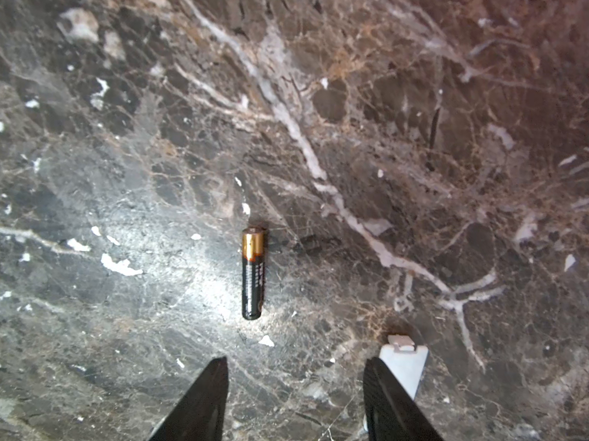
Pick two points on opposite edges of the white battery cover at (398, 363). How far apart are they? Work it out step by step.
Real size ≈ 2.6 cm
Endpoints: (378, 356), (422, 371)
Apparent size = √((422 − 378)² + (371 − 356)²) = 46 px
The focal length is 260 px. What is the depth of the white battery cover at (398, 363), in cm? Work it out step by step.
Depth = focal length × real size / apparent size = 260 × 2.6 / 46 = 14.7 cm
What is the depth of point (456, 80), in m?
0.117
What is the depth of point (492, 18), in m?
0.112
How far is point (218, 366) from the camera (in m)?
0.085
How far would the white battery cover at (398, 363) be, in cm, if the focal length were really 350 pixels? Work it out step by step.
Depth = focal length × real size / apparent size = 350 × 2.6 / 46 = 19.8 cm
